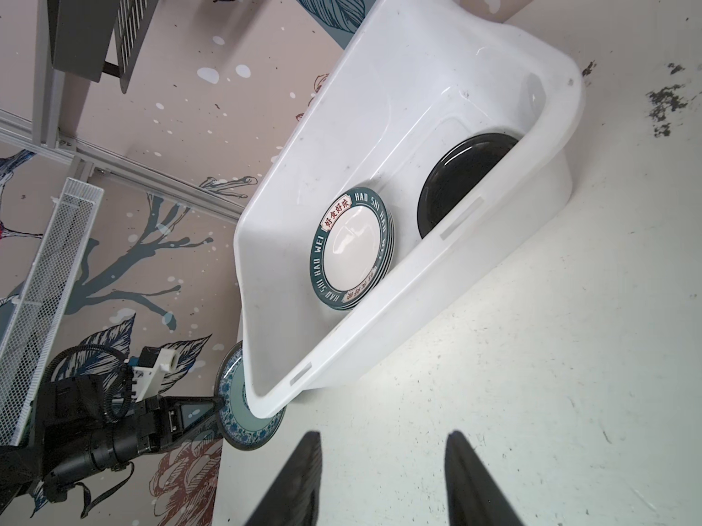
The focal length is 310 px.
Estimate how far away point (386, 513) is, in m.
0.371
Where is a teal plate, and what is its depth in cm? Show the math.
Position in the image: (248, 431)
Endpoints: (219, 369), (266, 441)
Apparent span = sqrt((266 - 219)^2 + (441 - 369)^2) = 86 px
Actual span ≈ 13.7 cm
Distance from the camera = focal length * actual span / apparent span = 310 * 13.7 / 86 = 49.4 cm
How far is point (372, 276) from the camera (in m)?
0.432
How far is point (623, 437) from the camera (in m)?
0.245
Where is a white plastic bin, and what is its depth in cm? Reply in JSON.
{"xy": [440, 77], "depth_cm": 43.1}
